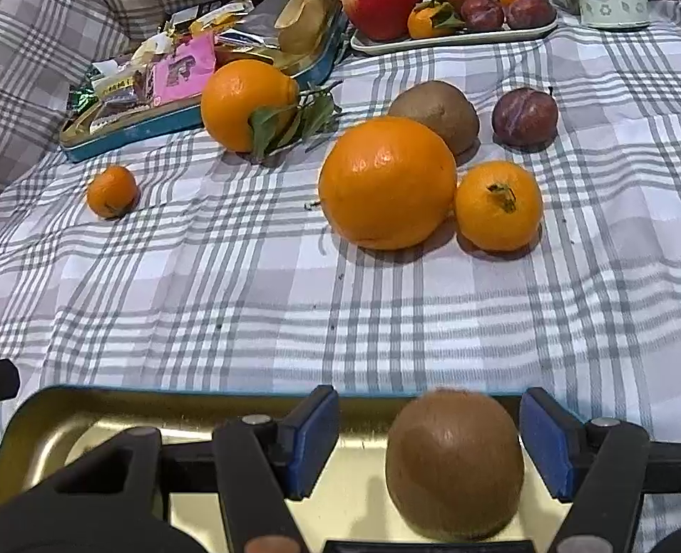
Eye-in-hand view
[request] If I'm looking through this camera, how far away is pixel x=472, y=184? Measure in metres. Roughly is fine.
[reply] Roughly 0.24 metres from the viewpoint.
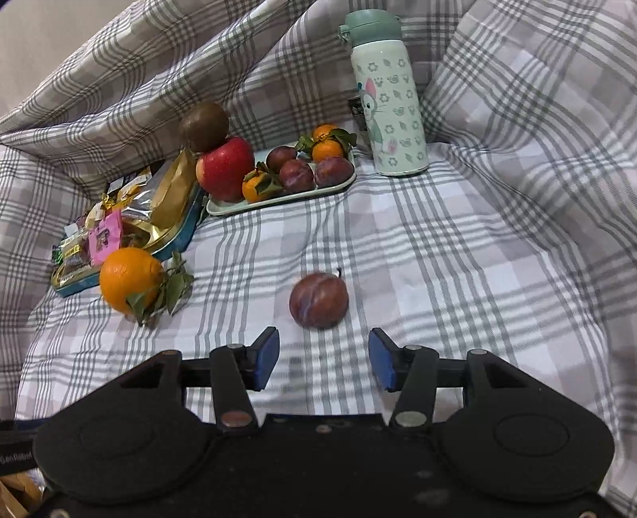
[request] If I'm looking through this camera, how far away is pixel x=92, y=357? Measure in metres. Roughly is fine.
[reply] Roughly 0.24 metres from the viewpoint.
